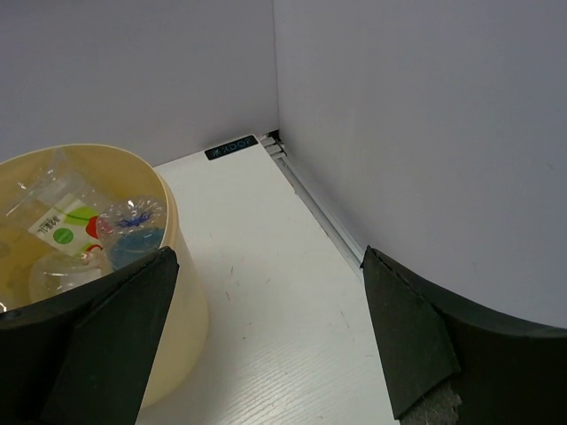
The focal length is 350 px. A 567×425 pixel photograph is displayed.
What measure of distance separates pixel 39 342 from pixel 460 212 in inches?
15.10

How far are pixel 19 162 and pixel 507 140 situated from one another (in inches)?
18.37

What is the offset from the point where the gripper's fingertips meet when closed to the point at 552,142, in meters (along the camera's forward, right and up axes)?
(0.108, 0.208, 0.073)

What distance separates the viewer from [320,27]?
477 millimetres

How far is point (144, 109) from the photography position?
0.601 metres

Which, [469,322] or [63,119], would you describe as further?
[63,119]

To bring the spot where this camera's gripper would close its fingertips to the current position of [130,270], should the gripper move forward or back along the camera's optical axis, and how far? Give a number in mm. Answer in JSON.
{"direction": "back", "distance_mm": 36}

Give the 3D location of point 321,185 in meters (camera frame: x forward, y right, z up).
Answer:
(0.664, 0.071, 0.062)

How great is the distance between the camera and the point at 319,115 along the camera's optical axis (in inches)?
22.60

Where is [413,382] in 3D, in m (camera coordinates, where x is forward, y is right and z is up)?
(0.093, 0.035, -0.044)

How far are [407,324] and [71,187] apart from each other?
0.350 meters

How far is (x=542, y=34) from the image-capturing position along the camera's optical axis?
0.238 m

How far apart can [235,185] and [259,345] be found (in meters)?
0.305

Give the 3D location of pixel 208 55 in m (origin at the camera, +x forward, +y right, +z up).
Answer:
(0.585, -0.127, 0.276)

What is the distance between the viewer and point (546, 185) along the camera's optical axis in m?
0.274

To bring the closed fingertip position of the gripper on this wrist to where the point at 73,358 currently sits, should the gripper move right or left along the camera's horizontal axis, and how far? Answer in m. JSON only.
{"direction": "left", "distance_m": 0.042}

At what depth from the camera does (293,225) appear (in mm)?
594

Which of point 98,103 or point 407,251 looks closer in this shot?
point 407,251

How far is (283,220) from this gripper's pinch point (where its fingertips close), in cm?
45.1

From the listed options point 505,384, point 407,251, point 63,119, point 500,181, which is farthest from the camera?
point 63,119

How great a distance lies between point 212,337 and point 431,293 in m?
0.436

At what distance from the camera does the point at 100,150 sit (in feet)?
1.199

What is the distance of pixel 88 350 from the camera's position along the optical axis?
0.278 feet

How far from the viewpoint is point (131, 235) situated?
29.6 centimetres

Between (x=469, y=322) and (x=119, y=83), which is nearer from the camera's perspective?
(x=469, y=322)

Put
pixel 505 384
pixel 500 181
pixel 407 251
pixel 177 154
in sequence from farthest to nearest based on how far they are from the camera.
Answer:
1. pixel 177 154
2. pixel 407 251
3. pixel 500 181
4. pixel 505 384

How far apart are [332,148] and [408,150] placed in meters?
0.185
